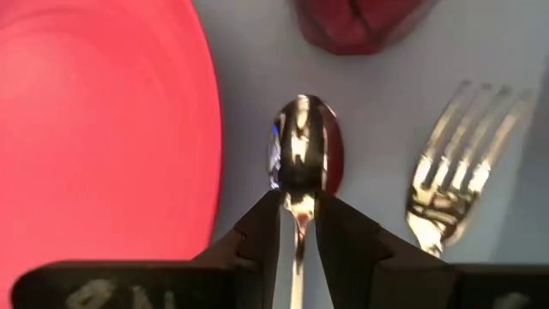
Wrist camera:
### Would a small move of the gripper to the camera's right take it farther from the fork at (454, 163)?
no

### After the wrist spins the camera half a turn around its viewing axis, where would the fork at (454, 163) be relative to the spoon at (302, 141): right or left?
left

